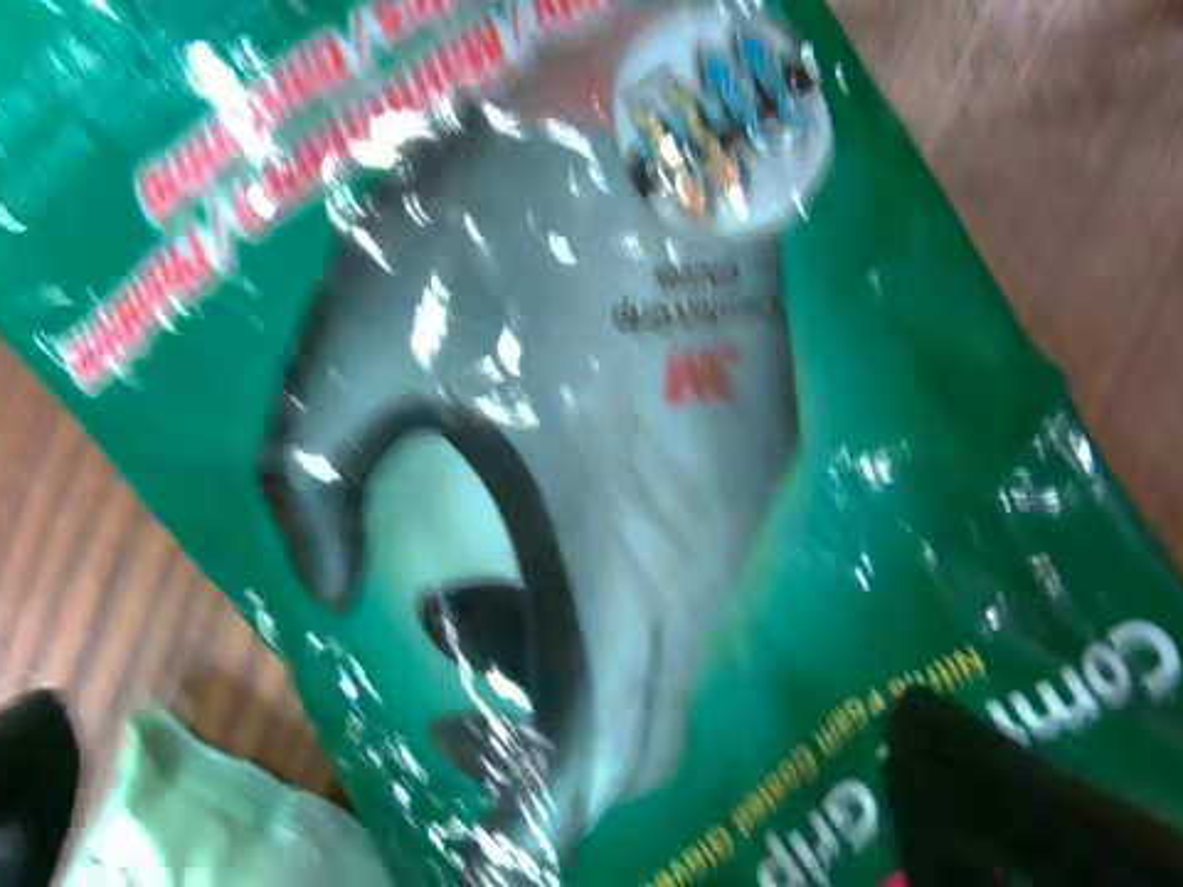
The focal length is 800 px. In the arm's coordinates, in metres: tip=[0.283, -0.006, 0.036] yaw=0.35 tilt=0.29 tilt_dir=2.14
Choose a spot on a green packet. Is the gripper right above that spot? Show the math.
Green packet: pixel (506, 444)
Where the gripper would land: (488, 637)
Gap right in the image ≈ 0.002 m
Gap up in the image ≈ 0.029 m
Image right, in the arm's axes = (cos(yaw), sin(yaw)) = (cos(0.35), sin(0.35)) = (0.939, 0.343)
Image up, in the arm's axes = (-sin(yaw), cos(yaw)) = (-0.343, 0.939)
Move = gap right * image right + gap up * image up = 0.002 * (0.939, 0.343) + 0.029 * (-0.343, 0.939) = (-0.008, 0.028) m
Target = tip + move = (0.283, -0.006) + (-0.008, 0.028) = (0.275, 0.022) m
Length of the move = sqrt((-0.008)^2 + 0.028^2) = 0.029 m
Lined up (within 0.02 m)? 0.029 >= 0.02, so no
